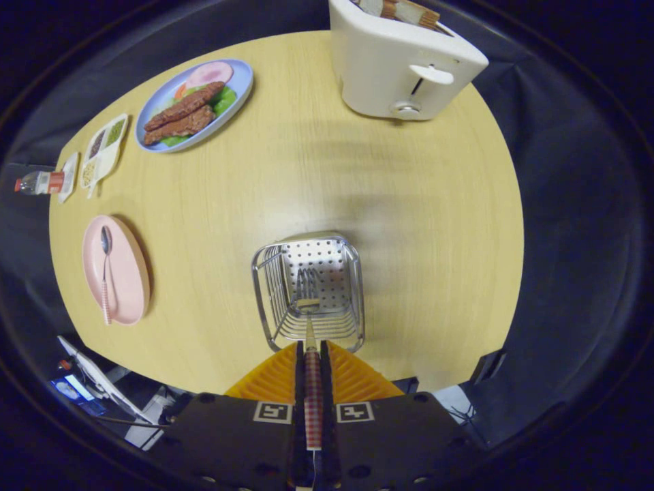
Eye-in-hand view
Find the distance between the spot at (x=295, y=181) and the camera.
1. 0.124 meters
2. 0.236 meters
2.
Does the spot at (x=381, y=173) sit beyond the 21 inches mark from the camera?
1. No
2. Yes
1.
